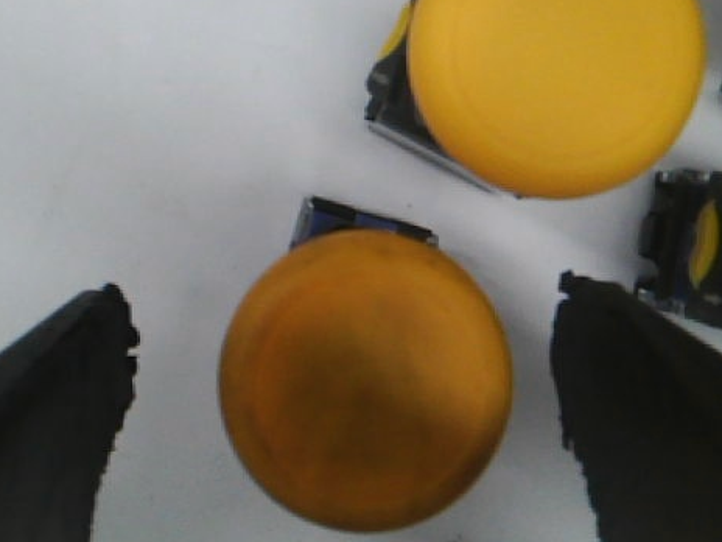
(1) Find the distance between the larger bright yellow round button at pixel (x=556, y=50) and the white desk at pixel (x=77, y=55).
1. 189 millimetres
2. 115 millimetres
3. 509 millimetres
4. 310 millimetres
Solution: 2. 115 millimetres
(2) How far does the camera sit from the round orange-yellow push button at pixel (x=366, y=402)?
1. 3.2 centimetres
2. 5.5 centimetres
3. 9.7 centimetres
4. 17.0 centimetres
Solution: 3. 9.7 centimetres
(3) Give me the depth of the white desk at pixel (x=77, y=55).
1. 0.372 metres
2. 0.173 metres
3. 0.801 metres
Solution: 2. 0.173 metres
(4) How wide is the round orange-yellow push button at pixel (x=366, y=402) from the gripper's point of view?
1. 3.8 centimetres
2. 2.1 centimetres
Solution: 1. 3.8 centimetres
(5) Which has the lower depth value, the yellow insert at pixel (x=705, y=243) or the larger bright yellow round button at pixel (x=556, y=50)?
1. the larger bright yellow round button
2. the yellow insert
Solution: 1. the larger bright yellow round button
